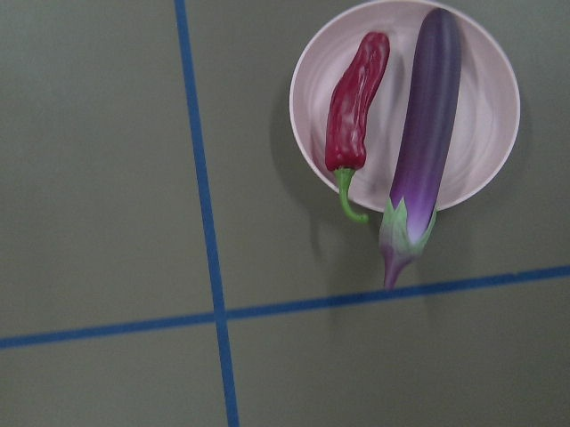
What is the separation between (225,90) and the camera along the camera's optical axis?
39.2 centimetres

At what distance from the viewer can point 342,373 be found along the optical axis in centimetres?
37.1

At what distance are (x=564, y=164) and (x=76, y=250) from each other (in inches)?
18.06

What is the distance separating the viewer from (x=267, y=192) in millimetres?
385

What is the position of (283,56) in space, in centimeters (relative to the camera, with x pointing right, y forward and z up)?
(-0.1, 39.4, 15.1)

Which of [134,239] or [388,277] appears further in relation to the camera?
[134,239]

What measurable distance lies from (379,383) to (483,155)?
0.224 m

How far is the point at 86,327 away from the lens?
37.9 cm

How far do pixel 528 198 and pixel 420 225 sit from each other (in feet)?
0.451

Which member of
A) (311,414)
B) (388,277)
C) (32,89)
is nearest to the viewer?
(388,277)

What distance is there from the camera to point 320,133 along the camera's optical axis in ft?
1.243

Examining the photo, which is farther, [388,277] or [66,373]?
[66,373]

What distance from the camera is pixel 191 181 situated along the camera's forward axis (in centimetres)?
38.6

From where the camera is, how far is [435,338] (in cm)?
37.2

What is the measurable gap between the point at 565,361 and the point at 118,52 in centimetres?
50.2

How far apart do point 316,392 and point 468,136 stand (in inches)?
10.65

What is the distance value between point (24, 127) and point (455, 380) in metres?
0.463

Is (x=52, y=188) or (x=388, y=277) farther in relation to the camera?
(x=52, y=188)

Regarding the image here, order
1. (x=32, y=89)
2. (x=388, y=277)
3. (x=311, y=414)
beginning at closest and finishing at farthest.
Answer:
(x=388, y=277) < (x=311, y=414) < (x=32, y=89)

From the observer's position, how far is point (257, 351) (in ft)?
1.228

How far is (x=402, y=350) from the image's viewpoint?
372 mm

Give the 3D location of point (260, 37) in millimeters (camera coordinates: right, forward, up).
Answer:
(-23, 395, 170)

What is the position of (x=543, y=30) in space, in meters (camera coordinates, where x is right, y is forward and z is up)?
(0.245, 0.389, 0.175)
